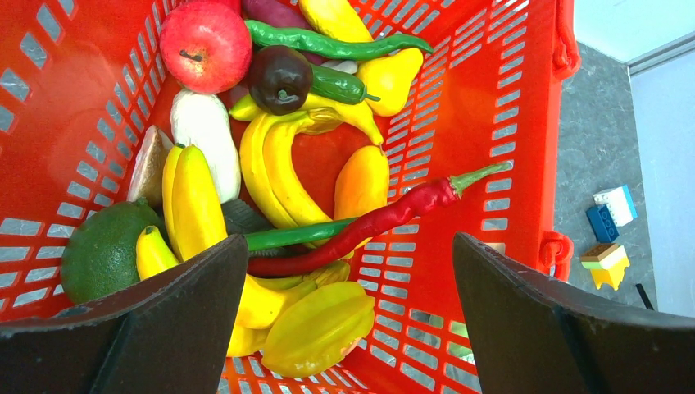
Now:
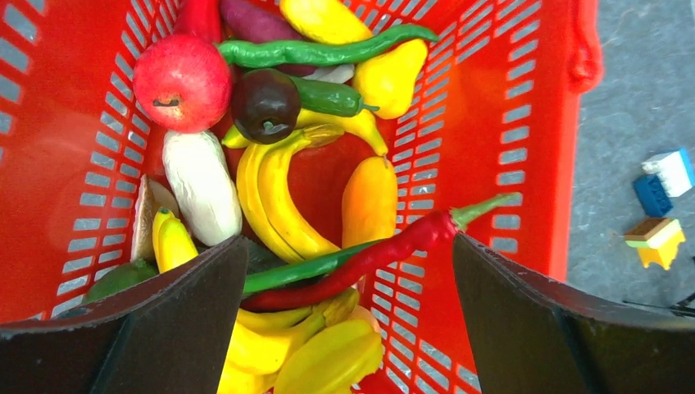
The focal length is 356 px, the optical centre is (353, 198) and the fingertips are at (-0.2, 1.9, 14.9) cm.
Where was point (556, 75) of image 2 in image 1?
[542, 65]
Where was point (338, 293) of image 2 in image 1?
[331, 263]
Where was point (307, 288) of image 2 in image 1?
[301, 256]
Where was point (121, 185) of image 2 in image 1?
[127, 134]
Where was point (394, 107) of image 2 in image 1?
[390, 107]
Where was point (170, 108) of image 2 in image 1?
[192, 63]
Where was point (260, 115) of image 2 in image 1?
[277, 82]
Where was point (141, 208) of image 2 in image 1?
[147, 154]
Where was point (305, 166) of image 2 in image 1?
[302, 149]
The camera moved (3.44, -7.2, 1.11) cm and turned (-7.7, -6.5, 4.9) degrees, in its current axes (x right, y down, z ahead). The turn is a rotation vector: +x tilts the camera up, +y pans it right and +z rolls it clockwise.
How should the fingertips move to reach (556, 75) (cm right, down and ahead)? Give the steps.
Match in image 1: (542, 65)
Lens distortion: small
With the camera's turn undone = (542, 65) rotated by (7.7, 6.5, -4.9) degrees = (597, -25)
Parallax in y = -25 − 75 = -100 px
Pixels from centre = -25 − 198 = -223 px
Depth = (focal length × move down − pixels from centre × move ahead) ÷ parallax = (356 × (-7.2) − (-223) × 1.11) ÷ (-100) = (-2563.2 − (-247.53)) ÷ (-100) = -2315.67 ÷ (-100) = 23.2 cm
Right of the camera ≈ 13.4 cm
Down from the camera ≈ -8.1 cm
Offset = (right, down, depth) − fingertips = (13.4, -8.1, 23.2) − (-0.2, 1.9, 14.9) = (13.6, -10.0, 8.3) cm
Between the fingers? no
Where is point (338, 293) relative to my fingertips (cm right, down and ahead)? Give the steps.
Match in image 1: (331, 263)
Lens distortion: small
With the camera's turn undone = (331, 263) rotated by (7.7, 6.5, -4.9) degrees = (375, 214)
Parallax in y = 214 − 293 = -79 px
Pixels from centre = 214 − 198 = 16 px
Depth = (focal length × move down − pixels from centre × move ahead) ÷ parallax = (356 × (-7.2) − 16 × 1.11) ÷ (-79) = (-2563.2 − 17.76) ÷ (-79) = -2580.96 ÷ (-79) = 32.7 cm
Right of the camera = (x − centre x) × depth ÷ focal length = (338 − 353) × 32.7 ÷ 356 = -1.4 cm
Down from the camera = (y − centre y) × depth ÷ focal length = (293 − 198) × 32.7 ÷ 356 = 8.7 cm
Offset = (right, down, depth) − fingertips = (-1.4, 8.7, 32.7) − (-0.2, 1.9, 14.9) = (-1.2, 6.8, 17.8) cm
Between the fingers? no
